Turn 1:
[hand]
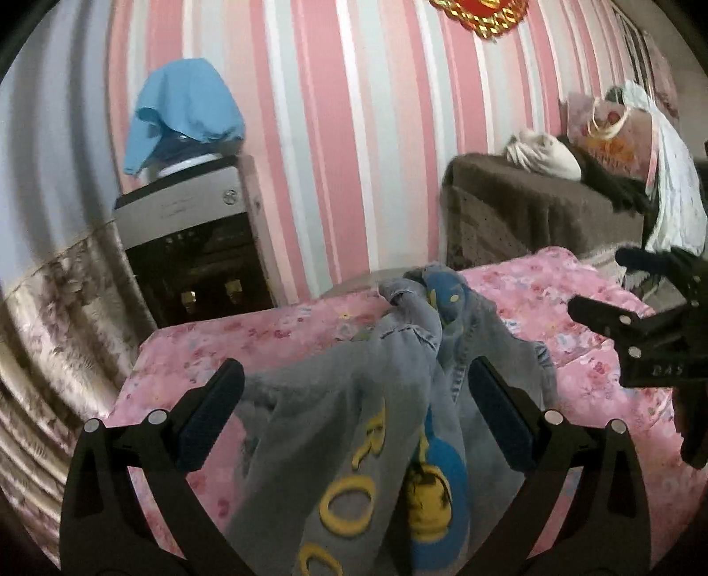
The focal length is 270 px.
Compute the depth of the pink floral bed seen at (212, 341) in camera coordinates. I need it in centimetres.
Roughly 42.9 centimetres.

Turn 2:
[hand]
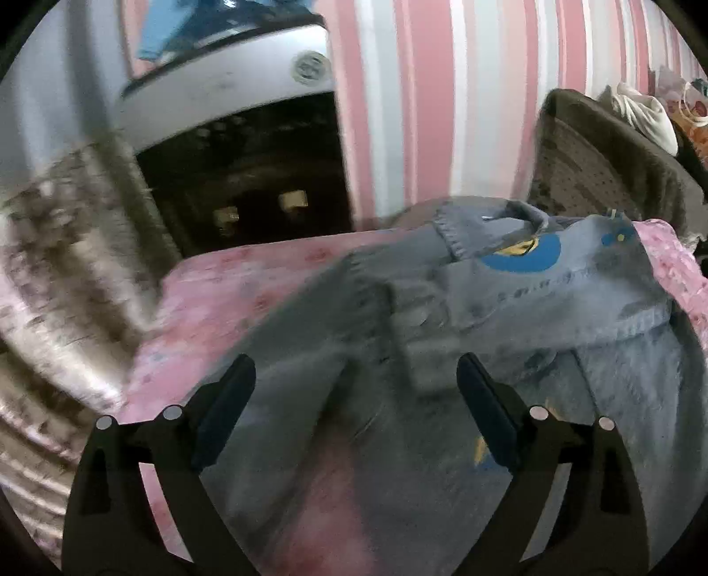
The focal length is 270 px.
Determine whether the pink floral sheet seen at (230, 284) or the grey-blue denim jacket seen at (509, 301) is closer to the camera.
The grey-blue denim jacket sits closer.

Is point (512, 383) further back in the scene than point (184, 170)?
nope

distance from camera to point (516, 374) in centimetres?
That's 16.9 centimetres.

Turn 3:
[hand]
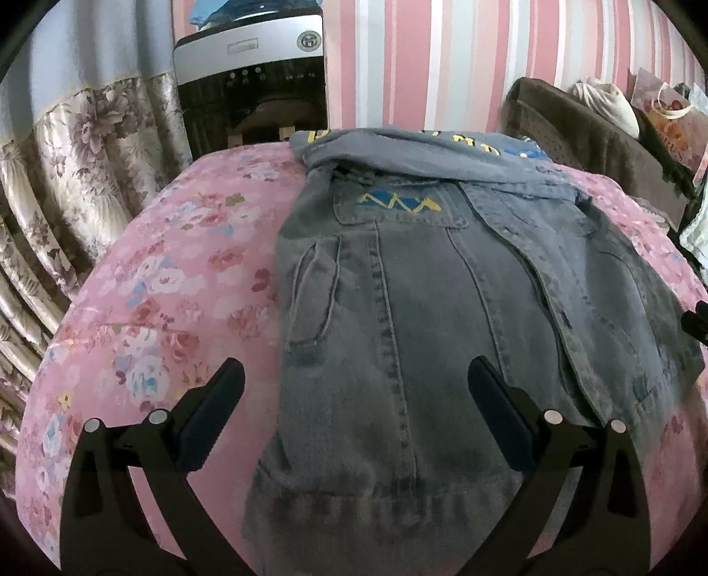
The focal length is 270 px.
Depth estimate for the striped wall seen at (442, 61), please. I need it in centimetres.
The camera is 62.6 centimetres from the striped wall seen at (442, 61).

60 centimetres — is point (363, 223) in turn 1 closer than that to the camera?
nope

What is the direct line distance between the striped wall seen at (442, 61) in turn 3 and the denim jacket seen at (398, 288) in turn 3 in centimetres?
Roughly 88.9 centimetres.

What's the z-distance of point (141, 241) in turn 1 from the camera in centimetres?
Depth: 48.8 centimetres.

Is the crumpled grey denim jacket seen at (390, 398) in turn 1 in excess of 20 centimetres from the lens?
nope

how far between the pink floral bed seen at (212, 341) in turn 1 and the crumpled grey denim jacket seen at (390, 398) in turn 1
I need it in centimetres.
38.0 centimetres or so.

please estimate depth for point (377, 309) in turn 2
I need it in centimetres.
Maybe 21.9 centimetres.

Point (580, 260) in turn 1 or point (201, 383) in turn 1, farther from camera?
I'd go with point (580, 260) in turn 1.

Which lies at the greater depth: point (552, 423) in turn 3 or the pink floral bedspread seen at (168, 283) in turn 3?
The pink floral bedspread seen at (168, 283) in turn 3 lies farther out.

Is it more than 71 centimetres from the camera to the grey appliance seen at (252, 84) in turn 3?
nope

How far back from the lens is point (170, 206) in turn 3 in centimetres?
Point (170, 206) in turn 3 sits about 29.9 centimetres away.

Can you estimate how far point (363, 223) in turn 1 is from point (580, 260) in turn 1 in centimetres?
Estimated: 69.2 centimetres.

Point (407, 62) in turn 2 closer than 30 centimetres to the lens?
nope

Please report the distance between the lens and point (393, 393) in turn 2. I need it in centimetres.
Estimated at 17.2 centimetres.

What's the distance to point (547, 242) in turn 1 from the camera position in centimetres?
Estimated at 55.4 centimetres.

